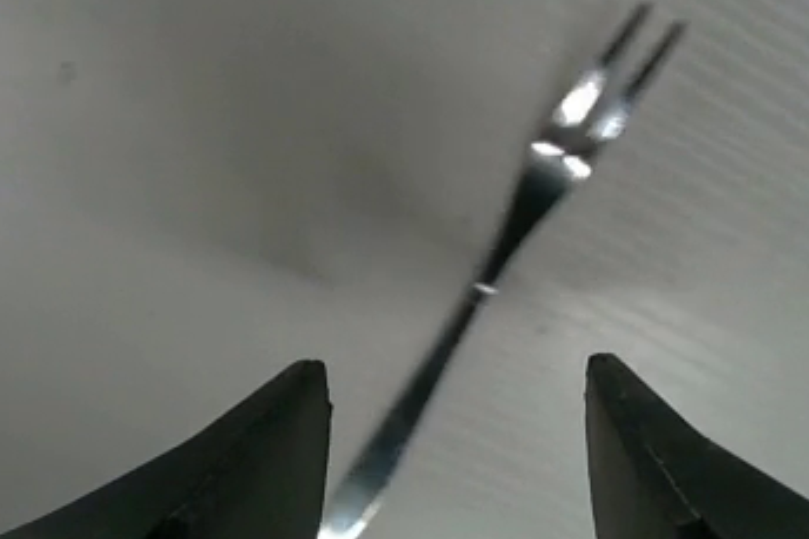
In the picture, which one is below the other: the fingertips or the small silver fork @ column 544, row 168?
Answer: The fingertips
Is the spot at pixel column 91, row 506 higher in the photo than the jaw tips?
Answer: No
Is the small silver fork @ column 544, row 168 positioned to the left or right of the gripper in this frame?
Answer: Right
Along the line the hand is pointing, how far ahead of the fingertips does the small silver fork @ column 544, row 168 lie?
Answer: 1.2 in
